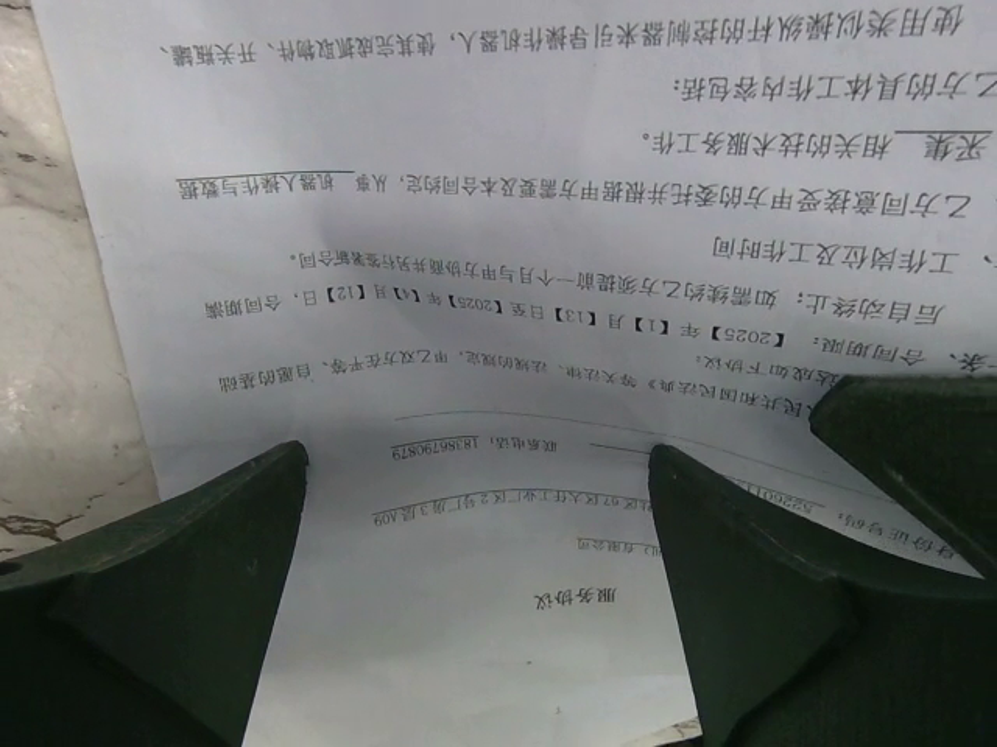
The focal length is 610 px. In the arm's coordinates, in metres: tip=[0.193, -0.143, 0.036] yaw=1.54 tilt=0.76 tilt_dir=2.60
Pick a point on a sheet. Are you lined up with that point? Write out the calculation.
Sheet: pixel (475, 248)
Where the gripper would land if it went straight down: (457, 442)
Gap right in the picture ~ -0.001 m
Gap up in the picture ~ 0.050 m
Picture right, in the arm's axes = (cos(yaw), sin(yaw)) = (cos(1.54), sin(1.54)) = (0.031, 1.000)
Picture up, in the arm's axes = (-sin(yaw), cos(yaw)) = (-1.000, 0.031)
Move = gap right * picture right + gap up * picture up = -0.001 * (0.031, 1.000) + 0.050 * (-1.000, 0.031) = (-0.050, 0.001) m
Target = tip + move = (0.193, -0.143) + (-0.050, 0.001) = (0.143, -0.142) m
Distance to move = sqrt((-0.050)**2 + 0.001**2) = 0.050 m
Lined up (within 0.02 m)? 0.050 >= 0.02, so no
